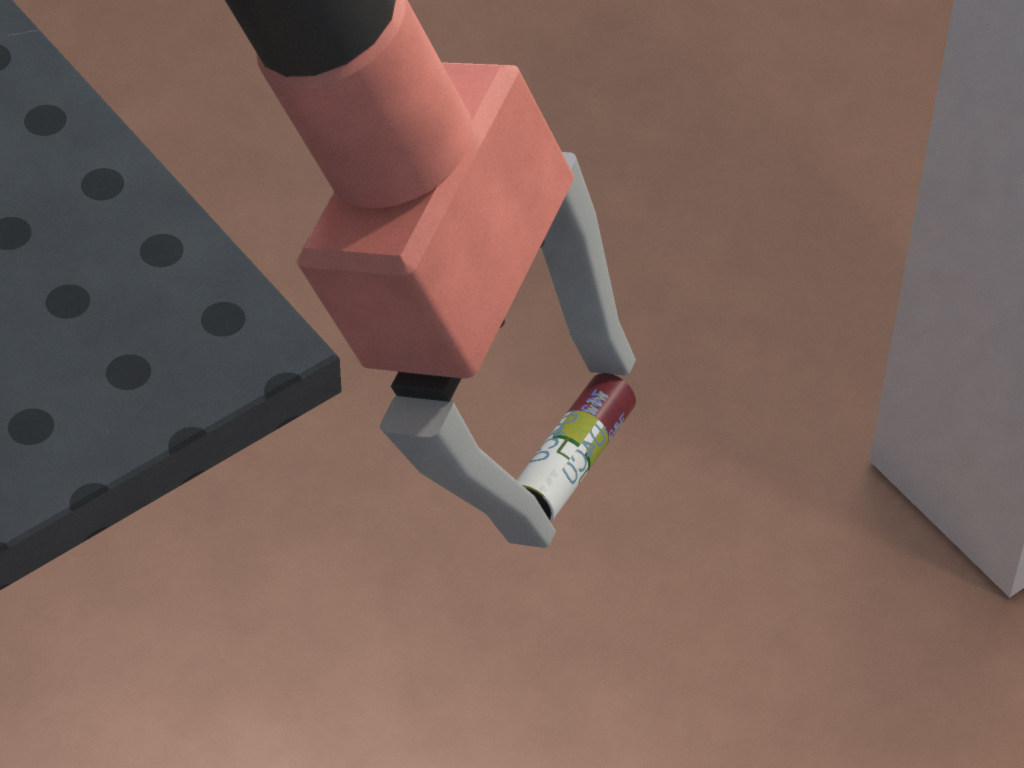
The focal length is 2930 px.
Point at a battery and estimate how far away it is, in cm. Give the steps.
Position in the image: (577, 441)
Endpoints: (556, 428), (597, 458)
Size in the image = sqrt((597 - 556)^2 + (458 - 428)^2) = 51 px
Real size: about 1.8 cm
Depth = focal length * real size / size in the image = 2930 * 1.8 / 51 = 103.4 cm
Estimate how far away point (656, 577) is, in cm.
238.2
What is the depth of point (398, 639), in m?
2.343
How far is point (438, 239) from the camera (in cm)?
90.1
